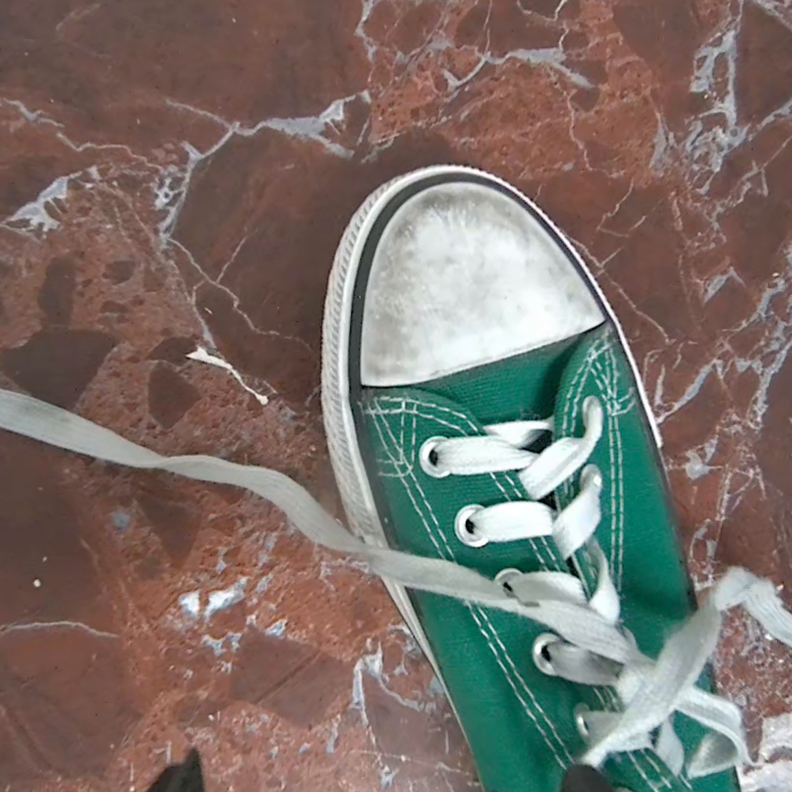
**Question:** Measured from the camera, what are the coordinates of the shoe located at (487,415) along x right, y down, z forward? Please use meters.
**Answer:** (0.028, -0.001, 0.174)

